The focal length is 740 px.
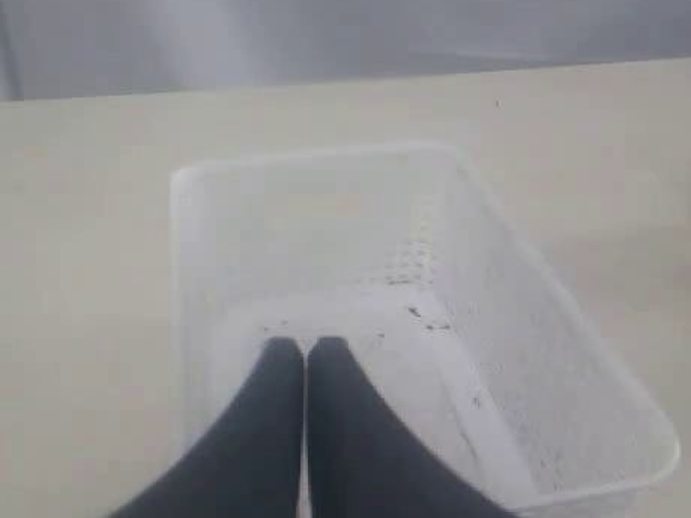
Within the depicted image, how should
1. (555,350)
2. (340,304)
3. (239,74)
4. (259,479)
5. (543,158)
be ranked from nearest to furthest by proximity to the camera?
(259,479), (555,350), (340,304), (543,158), (239,74)

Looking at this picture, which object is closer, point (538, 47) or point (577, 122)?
point (577, 122)

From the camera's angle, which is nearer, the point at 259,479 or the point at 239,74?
the point at 259,479

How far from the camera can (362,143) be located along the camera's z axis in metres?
0.585

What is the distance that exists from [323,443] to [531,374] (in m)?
0.259

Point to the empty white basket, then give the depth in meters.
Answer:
[538,317], 0.321 meters

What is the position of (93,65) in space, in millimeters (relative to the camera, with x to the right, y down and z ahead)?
(-246, -189, 704)

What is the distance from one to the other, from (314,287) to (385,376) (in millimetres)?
76

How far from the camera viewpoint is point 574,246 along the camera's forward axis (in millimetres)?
467

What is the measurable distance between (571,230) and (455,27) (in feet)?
1.214

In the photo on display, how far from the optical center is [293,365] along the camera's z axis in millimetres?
105

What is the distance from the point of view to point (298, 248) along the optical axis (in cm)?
40.8

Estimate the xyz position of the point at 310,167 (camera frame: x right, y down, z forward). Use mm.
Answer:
(-18, -47, 377)

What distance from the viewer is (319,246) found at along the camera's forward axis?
0.410 m

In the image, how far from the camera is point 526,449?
334 mm

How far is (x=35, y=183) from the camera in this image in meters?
0.534

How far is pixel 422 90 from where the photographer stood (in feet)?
2.197

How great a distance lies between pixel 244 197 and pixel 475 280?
125 mm
